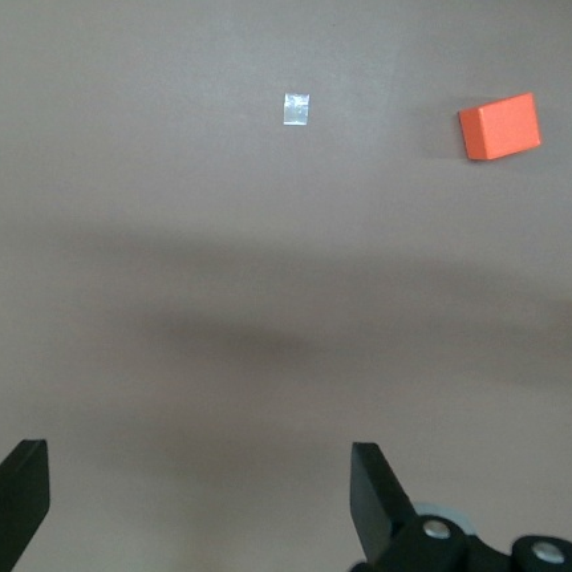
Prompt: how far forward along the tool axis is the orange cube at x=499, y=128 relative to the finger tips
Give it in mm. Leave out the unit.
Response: 319

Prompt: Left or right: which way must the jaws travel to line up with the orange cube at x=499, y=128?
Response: right

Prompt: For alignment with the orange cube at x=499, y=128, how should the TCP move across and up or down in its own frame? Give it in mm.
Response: 253 to the right, 155 up

